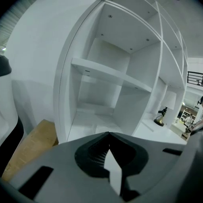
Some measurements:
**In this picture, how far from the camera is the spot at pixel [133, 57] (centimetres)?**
29.2 cm

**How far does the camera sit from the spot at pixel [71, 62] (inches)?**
4.1 in

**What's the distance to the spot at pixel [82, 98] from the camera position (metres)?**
0.394 m

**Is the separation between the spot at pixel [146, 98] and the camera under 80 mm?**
no

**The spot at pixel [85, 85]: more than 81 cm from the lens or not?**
no

